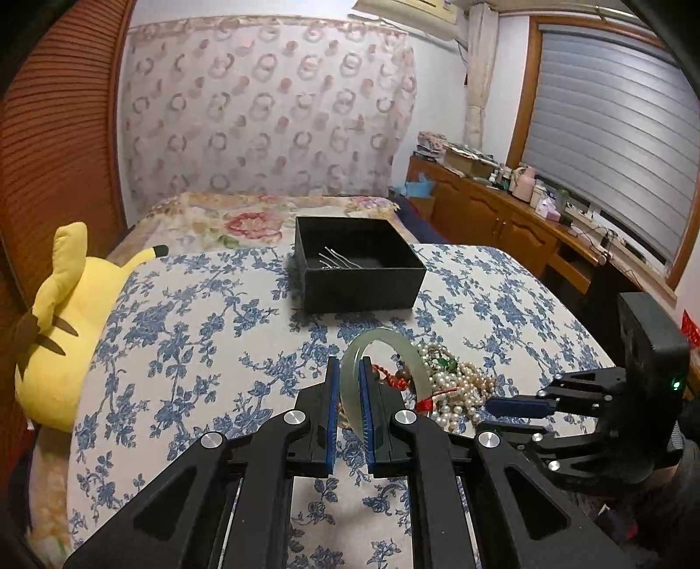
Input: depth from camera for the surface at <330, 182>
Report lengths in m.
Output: 2.08 meters.
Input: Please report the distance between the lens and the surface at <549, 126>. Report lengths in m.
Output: 1.22 meters.
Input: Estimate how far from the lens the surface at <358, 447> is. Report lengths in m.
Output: 0.18 meters.
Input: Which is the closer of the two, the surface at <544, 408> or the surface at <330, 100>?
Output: The surface at <544, 408>.
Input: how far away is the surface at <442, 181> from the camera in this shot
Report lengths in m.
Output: 1.82 meters.
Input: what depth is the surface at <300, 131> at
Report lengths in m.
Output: 1.74 meters.
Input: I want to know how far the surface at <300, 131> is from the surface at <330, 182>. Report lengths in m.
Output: 0.50 meters.
